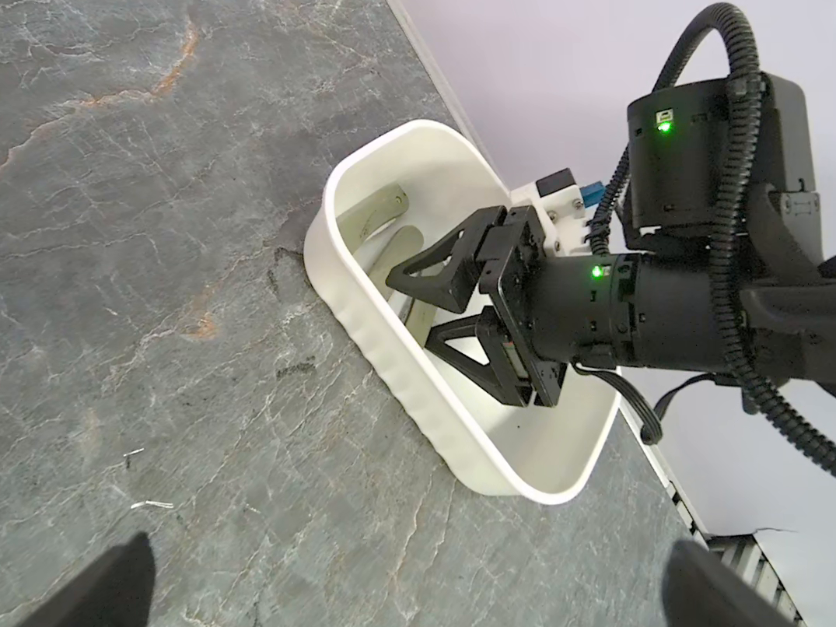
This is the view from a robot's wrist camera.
**Question:** how much further forward from fingertips to the frosted white plastic tub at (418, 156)
[cm]
**Answer:** 32.9 cm.

**Question:** is the frosted white plastic tub on the gripper's right side
**Answer:** Yep.

